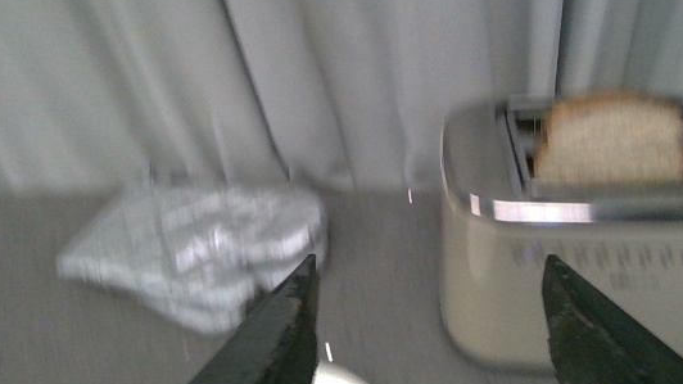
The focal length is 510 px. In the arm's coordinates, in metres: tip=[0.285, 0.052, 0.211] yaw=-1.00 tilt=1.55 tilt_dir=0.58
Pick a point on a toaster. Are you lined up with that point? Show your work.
Toaster: at (609, 269)
Going straight down, the gripper lands: below the picture
Gap right in the picture ≈ 0.122 m
Gap up in the picture ≈ 0.174 m
Picture right, in the arm's axes = (cos(yaw), sin(yaw)) = (cos(-1.00), sin(-1.00)) = (0.540, -0.841)
Picture up, in the arm's axes = (-sin(yaw), cos(yaw)) = (0.841, 0.540)
Move = gap right · picture right + gap up · picture up = 0.122 · (0.540, -0.841) + 0.174 · (0.841, 0.540) = (0.212, -0.009) m
New position = tip + move = (0.285, 0.052) + (0.212, -0.009) = (0.497, 0.043) m
Length of the move = √(0.212² + (-0.009)²) = 0.212 m
Lined up (within 0.02 m)? 0.212 ≥ 0.02, so no
